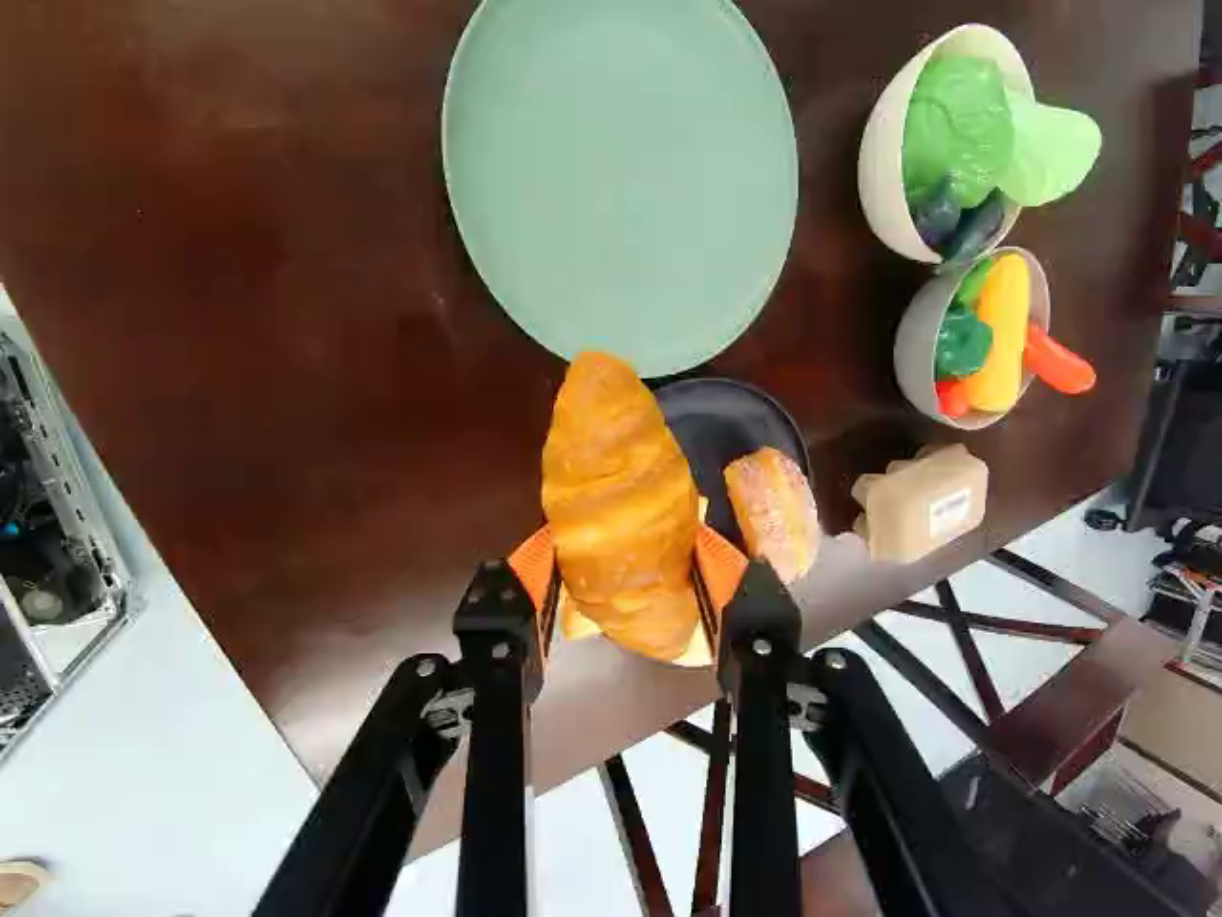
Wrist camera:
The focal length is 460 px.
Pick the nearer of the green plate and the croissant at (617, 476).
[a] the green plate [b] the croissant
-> b
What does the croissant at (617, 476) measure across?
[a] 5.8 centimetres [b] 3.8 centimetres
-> a
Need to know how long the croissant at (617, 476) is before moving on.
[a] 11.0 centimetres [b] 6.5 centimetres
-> a
